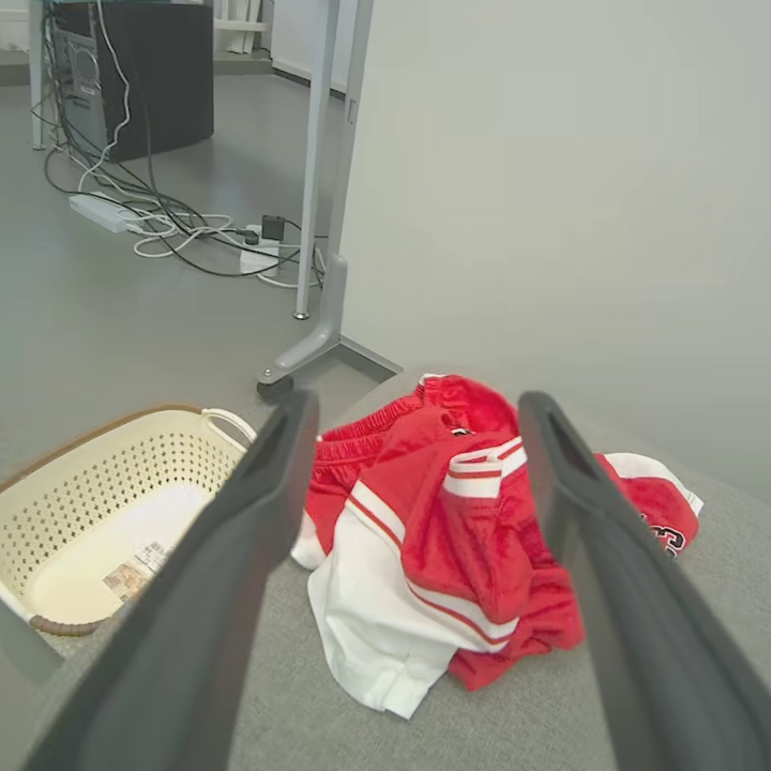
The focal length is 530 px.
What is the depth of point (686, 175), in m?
0.640
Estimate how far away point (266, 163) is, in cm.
202.7
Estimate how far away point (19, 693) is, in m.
0.557
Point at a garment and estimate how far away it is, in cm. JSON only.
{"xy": [440, 585], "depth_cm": 27.6}
